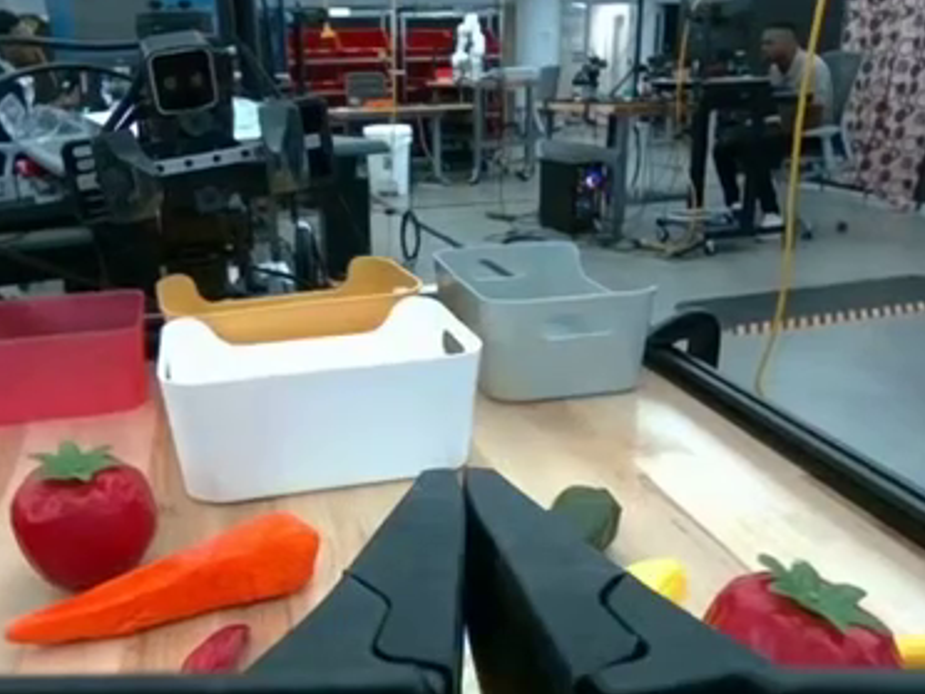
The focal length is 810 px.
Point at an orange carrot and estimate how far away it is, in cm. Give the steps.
Position in the image: (242, 568)
Edge pixels: (16, 619), (316, 544)
Span in the image = sqrt((316 - 16)^2 + (619 - 544)^2) = 309 px
Actual span: about 13.6 cm
Depth = focal length * actual span / span in the image = 810 * 13.6 / 309 = 35.7 cm
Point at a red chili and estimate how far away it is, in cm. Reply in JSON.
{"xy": [215, 655], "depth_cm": 33.8}
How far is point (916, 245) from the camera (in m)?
4.831
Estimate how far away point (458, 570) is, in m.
0.076
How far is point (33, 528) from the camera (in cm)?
37.3
